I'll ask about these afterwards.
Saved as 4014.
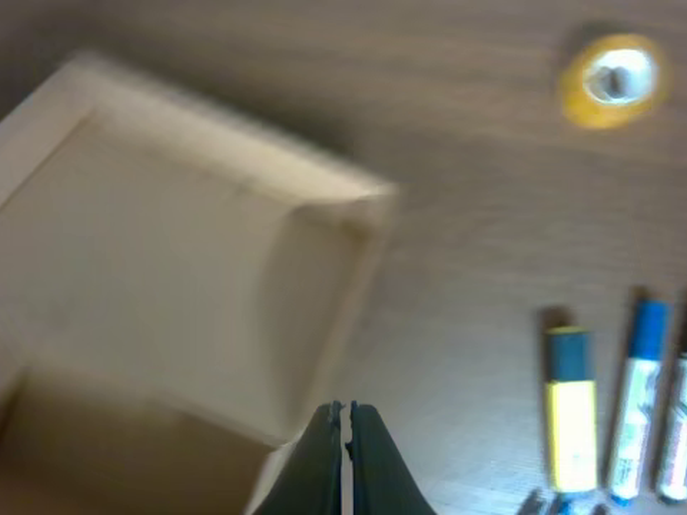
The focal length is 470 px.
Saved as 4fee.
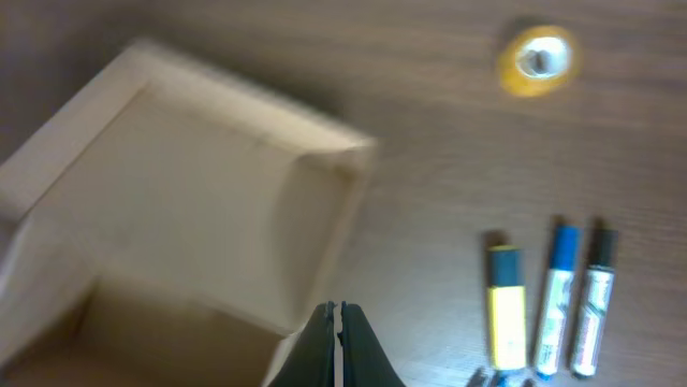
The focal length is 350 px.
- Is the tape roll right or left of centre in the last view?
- right
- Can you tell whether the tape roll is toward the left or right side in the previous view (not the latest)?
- right
